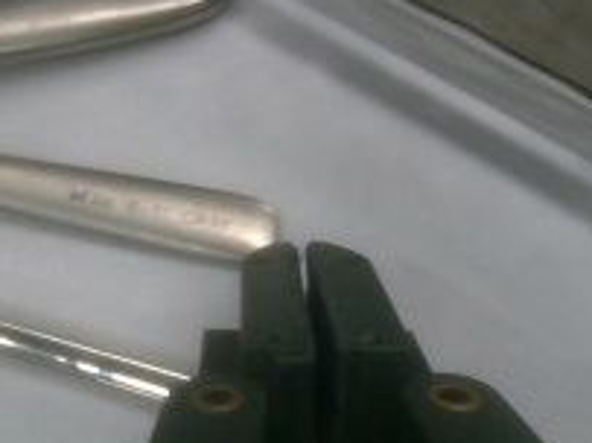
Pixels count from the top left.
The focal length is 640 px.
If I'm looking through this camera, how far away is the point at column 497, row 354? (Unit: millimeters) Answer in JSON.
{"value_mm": 114}

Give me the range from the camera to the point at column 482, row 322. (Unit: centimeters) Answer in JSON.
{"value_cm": 11.5}

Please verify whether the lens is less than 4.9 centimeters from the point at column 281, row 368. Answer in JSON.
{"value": false}

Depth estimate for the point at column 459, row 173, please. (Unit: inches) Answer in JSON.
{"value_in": 4.9}

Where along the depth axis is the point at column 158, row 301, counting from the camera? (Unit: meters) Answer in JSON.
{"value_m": 0.112}

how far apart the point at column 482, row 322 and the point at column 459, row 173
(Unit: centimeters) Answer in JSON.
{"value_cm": 2.9}

